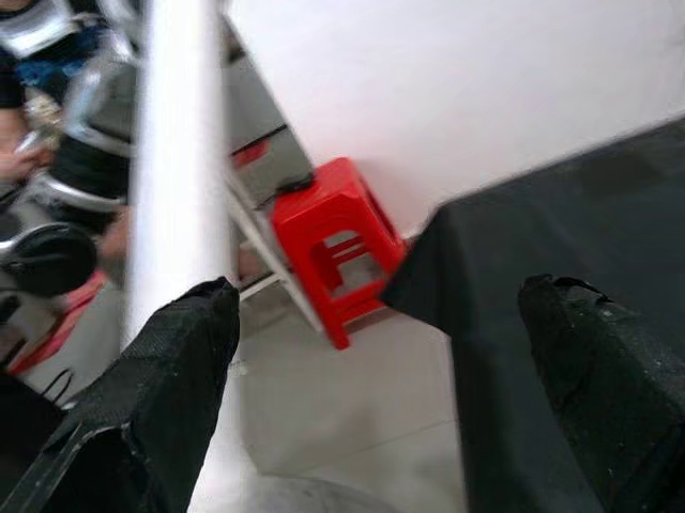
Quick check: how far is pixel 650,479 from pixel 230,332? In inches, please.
Estimated: 3.0 inches.
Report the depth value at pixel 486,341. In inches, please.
10.3 inches or so.
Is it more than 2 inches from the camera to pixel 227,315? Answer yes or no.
Yes.
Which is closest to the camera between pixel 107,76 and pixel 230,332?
Going with pixel 230,332.
